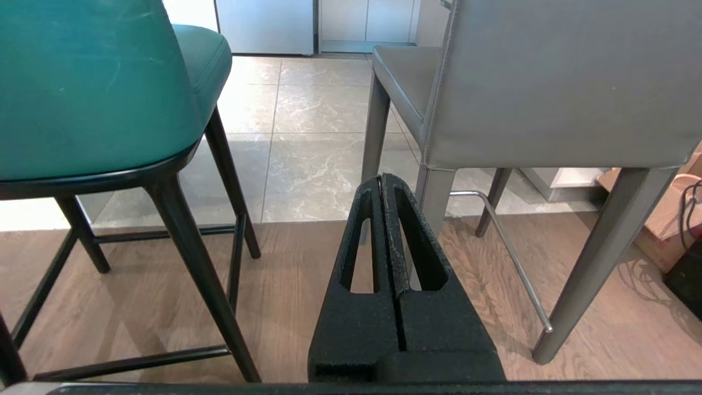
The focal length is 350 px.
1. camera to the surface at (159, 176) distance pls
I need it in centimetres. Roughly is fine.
around 42 centimetres
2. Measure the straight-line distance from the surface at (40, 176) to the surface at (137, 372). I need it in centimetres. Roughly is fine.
around 58 centimetres
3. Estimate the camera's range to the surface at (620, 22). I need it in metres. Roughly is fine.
around 0.36 metres
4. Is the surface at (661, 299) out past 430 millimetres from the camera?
yep
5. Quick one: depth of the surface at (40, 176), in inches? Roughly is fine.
around 14 inches
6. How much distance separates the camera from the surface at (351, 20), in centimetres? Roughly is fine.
around 247 centimetres
